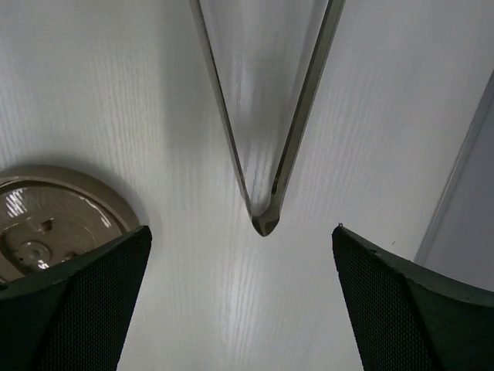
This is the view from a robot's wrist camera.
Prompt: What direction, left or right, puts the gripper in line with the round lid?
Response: left

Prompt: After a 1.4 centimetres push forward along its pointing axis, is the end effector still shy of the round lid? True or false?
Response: True

